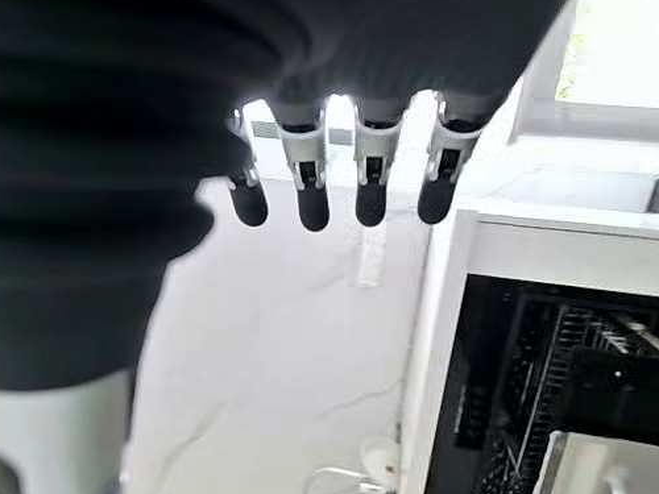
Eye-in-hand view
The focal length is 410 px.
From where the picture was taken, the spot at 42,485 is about 0.061 m away.
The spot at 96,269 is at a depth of 0.060 m.
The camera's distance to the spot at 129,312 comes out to 0.067 m.
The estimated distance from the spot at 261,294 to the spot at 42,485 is 0.813 m.
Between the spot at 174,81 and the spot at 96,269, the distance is 0.028 m.
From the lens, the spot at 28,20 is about 0.046 m away.
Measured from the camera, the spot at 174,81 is 0.058 m away.
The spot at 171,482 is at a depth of 0.960 m.
